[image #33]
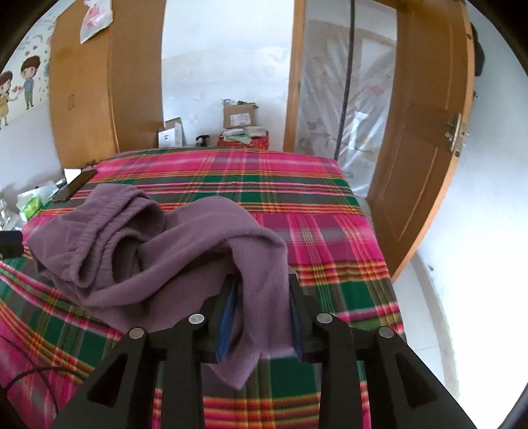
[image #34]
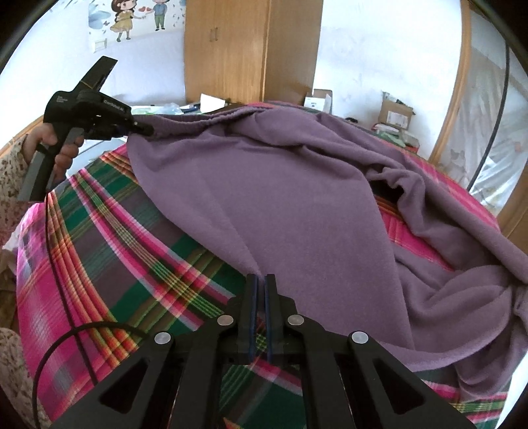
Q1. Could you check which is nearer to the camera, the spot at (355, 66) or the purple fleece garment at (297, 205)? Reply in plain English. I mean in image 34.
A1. It's the purple fleece garment at (297, 205).

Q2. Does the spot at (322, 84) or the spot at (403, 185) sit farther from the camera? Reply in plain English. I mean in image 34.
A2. The farther one is the spot at (322, 84).

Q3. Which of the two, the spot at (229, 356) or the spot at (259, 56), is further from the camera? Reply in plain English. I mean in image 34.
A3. My answer is the spot at (259, 56).

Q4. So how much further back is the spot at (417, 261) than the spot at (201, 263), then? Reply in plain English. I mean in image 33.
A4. It's 0.993 m farther away.

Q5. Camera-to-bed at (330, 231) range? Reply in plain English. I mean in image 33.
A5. Roughly 0.286 m from the viewpoint.

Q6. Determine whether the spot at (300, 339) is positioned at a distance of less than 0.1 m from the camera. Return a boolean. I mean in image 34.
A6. true

